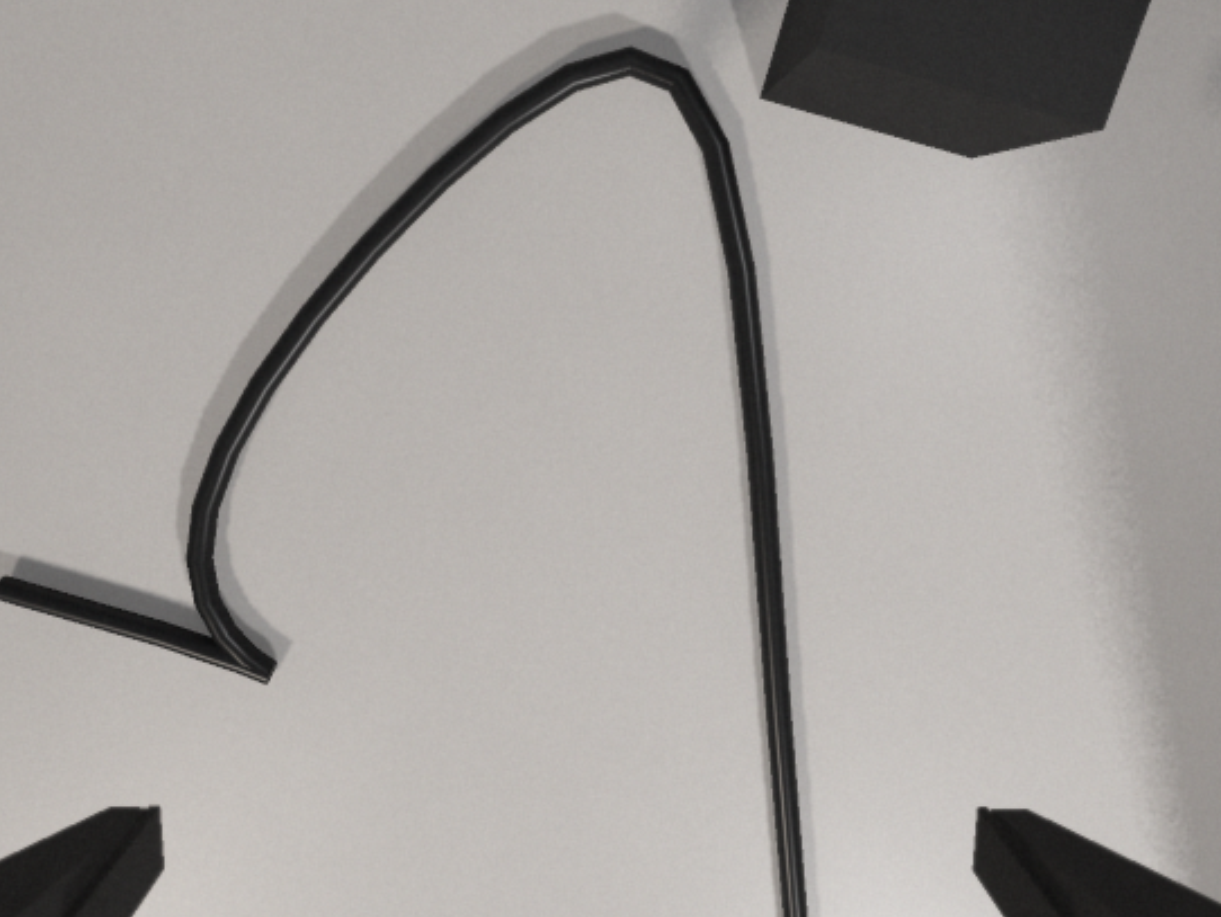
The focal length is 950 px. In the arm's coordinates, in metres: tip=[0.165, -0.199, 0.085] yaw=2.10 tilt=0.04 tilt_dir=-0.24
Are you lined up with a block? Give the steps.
Block: at (974, 5)
Going straight down, the gripper lands at: (581, 566)
Error right in the picture ≈ 0.046 m
Error up in the picture ≈ 0.084 m
Picture right, in the arm's axes = (cos(yaw), sin(yaw)) = (cos(2.10), sin(2.10)) = (-0.505, 0.863)
Picture up, in the arm's axes = (-sin(yaw), cos(yaw)) = (-0.863, -0.505)
Move = error right * picture right + error up * picture up = 0.046 * (-0.505, 0.863) + 0.084 * (-0.863, -0.505) = (-0.096, -0.003) m
Goal = tip + move = (0.165, -0.199) + (-0.096, -0.003) = (0.069, -0.202) m
Length of the move = sqrt((-0.096)^2 + (-0.003)^2) = 0.096 m
Lined up (within 0.02 m)? 0.096 >= 0.02, so no
